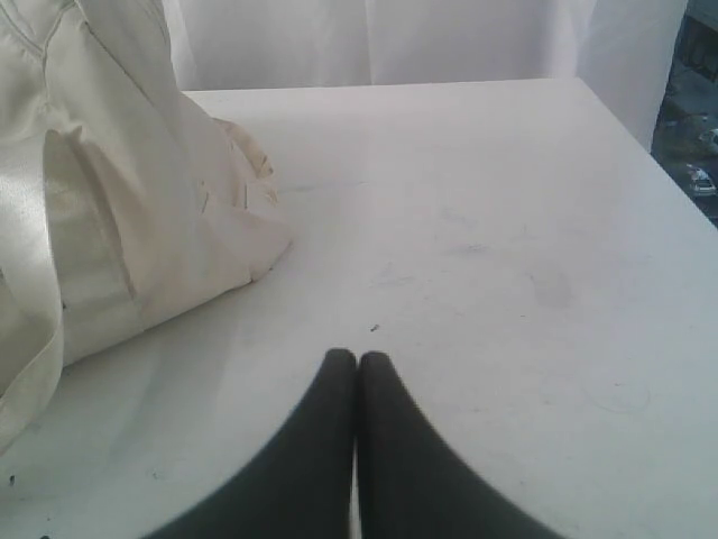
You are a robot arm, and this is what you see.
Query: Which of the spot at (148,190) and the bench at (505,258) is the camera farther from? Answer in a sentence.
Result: Seen from the camera, of the spot at (148,190) and the bench at (505,258) the further one is the bench at (505,258).
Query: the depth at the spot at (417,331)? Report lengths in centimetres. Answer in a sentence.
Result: From the lens, the spot at (417,331) is about 35.5 centimetres away.
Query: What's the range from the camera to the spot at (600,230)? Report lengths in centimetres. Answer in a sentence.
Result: The camera is separated from the spot at (600,230) by 43.5 centimetres.
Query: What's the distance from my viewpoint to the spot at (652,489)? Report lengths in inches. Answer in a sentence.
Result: From where the picture was taken, the spot at (652,489) is about 10.5 inches away.
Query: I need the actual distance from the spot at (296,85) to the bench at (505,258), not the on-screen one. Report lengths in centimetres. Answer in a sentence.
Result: As the crow flies, the spot at (296,85) to the bench at (505,258) is 48.7 centimetres.
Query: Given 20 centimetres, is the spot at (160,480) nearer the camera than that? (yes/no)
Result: No.
